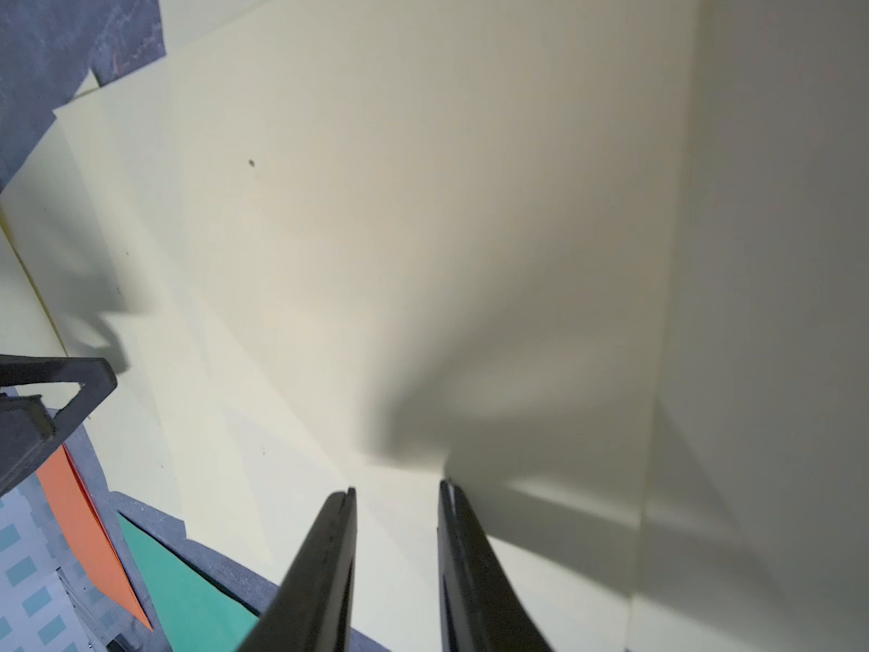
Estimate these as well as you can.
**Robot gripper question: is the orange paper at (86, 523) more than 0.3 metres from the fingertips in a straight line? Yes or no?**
yes

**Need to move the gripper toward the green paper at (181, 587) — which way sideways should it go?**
left

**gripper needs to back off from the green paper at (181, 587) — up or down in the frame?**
up

